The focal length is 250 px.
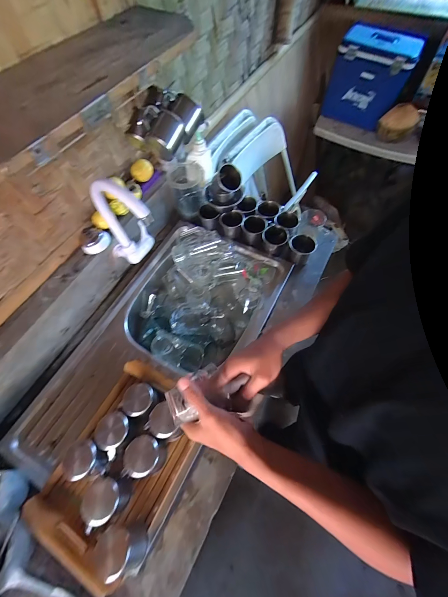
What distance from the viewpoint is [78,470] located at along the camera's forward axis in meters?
0.47

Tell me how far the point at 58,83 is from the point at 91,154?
19.7 centimetres

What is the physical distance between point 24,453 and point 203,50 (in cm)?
124.2

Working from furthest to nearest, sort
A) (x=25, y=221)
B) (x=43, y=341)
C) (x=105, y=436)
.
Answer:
1. (x=43, y=341)
2. (x=25, y=221)
3. (x=105, y=436)

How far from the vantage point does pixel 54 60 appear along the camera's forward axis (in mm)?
442

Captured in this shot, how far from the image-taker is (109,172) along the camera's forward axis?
686mm

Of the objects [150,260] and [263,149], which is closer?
[150,260]

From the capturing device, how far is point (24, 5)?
1.480 feet

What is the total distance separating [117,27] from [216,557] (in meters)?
1.76

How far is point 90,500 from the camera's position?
17.59 inches

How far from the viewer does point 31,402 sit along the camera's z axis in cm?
60.0

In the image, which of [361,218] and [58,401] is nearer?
[58,401]

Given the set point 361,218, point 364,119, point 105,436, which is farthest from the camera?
point 361,218

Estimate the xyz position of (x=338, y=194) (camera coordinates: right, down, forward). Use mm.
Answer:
(912, -823, 1997)

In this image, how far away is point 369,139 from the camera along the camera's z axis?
140.2 cm

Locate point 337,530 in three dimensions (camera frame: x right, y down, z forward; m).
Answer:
(0.138, 0.283, 0.307)

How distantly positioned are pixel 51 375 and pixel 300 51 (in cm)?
185.7

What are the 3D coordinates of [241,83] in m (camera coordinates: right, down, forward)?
(0.072, -0.897, 1.051)

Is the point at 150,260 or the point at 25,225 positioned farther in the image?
the point at 150,260

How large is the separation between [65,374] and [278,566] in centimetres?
125.0

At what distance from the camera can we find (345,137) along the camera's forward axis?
4.812ft

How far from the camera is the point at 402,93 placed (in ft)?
4.26

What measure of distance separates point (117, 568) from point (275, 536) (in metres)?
1.07
